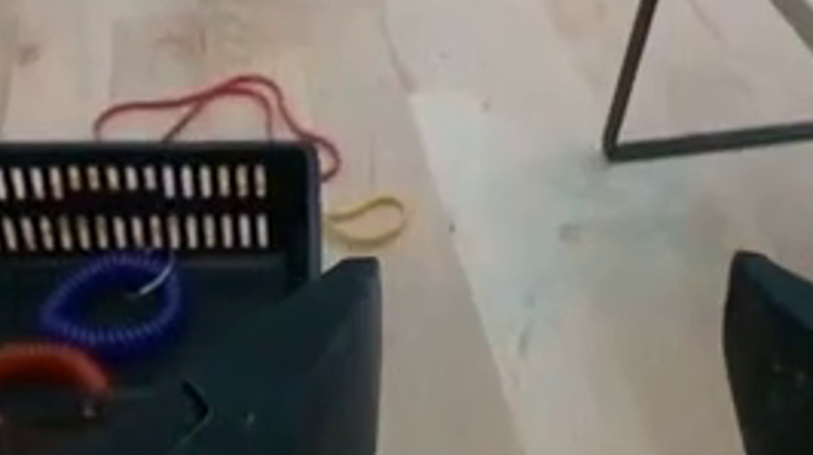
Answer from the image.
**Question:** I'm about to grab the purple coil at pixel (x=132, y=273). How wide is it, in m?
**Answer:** Looks like 0.050 m.

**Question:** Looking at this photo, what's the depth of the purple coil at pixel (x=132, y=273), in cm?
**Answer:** It's 38.0 cm away.

